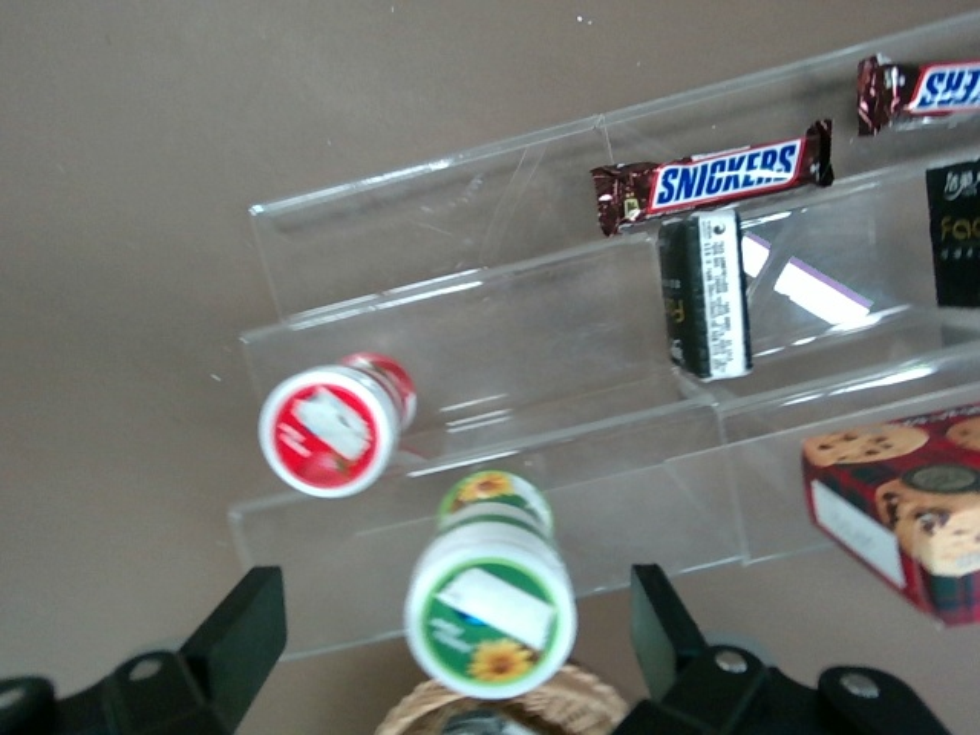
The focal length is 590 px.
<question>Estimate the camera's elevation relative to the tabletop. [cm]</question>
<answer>40.9cm</answer>
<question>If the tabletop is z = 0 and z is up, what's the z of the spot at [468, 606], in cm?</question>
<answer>23.5cm</answer>
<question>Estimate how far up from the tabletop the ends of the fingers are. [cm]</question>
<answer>26.3cm</answer>
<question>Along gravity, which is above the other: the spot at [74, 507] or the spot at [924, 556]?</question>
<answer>the spot at [924, 556]</answer>
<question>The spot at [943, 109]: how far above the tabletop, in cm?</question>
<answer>3.6cm</answer>
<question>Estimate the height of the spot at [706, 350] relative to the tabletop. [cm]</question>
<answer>14.0cm</answer>
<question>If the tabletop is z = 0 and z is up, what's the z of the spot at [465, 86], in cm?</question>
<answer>0.0cm</answer>
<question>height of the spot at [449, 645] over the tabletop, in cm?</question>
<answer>23.5cm</answer>
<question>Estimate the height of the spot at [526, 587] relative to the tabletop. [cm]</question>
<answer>23.4cm</answer>
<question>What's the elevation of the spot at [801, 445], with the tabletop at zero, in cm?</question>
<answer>14.9cm</answer>
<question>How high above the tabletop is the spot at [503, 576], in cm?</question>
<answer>23.4cm</answer>
